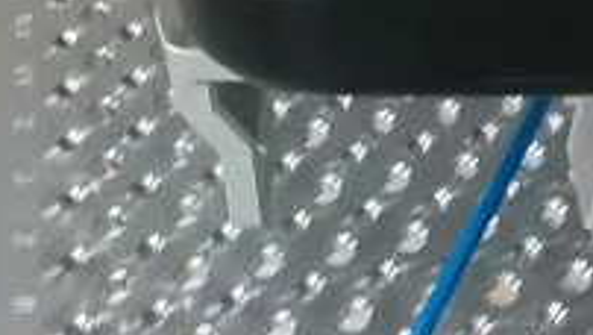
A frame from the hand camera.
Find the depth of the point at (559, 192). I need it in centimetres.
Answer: 24.9 cm from the camera.
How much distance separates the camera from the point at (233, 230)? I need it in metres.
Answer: Looks like 0.247 m.
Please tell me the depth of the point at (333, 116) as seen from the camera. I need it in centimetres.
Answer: Estimated at 26.7 cm.
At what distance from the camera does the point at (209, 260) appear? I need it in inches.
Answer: Around 9.6 in.
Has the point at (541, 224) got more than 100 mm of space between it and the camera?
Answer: Yes
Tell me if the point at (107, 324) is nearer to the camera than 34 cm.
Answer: Yes
